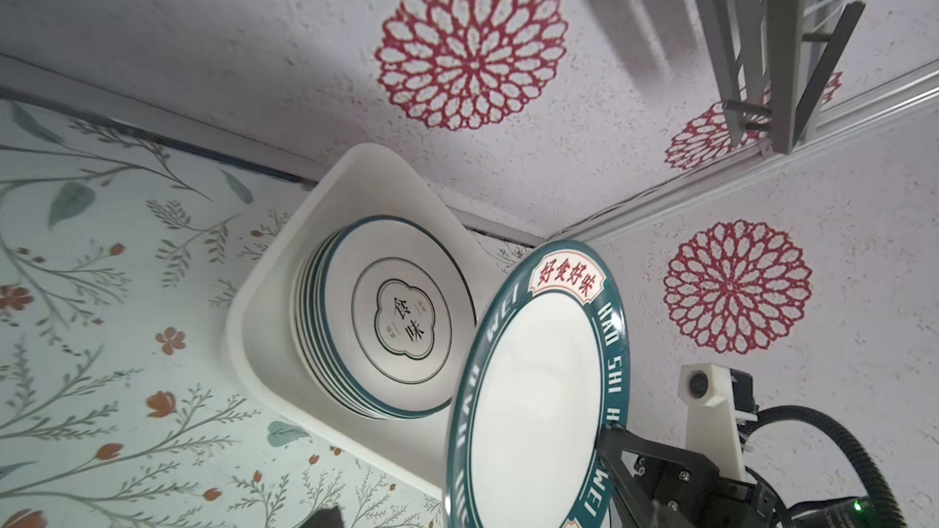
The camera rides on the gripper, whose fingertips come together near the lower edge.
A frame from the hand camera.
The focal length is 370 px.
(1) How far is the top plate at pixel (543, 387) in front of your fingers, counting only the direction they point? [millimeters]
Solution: ~97 mm.
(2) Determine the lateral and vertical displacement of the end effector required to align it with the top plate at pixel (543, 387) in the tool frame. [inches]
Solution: 0.9 in to the right / 1.3 in down.
